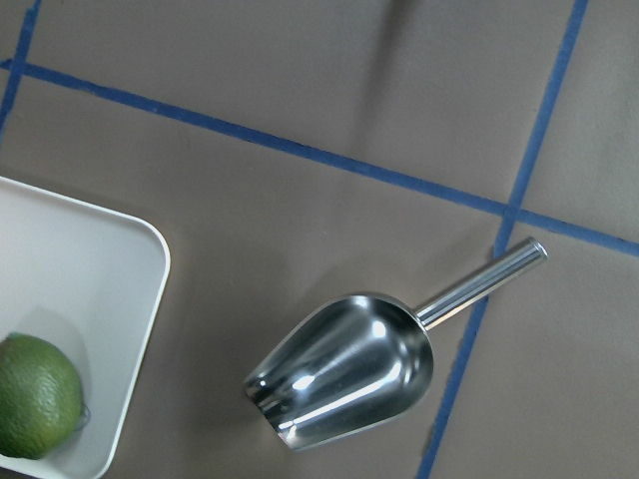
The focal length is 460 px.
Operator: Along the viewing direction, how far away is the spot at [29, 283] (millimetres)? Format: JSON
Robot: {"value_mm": 361}
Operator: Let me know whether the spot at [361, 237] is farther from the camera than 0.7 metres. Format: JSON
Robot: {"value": false}
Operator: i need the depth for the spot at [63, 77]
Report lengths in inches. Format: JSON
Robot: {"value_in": 14.0}
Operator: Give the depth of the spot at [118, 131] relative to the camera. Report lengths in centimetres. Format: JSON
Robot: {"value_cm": 35.6}
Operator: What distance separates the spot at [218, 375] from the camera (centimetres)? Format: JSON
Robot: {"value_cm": 36.6}
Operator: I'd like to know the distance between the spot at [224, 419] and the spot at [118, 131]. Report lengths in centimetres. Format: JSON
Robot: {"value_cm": 24.1}
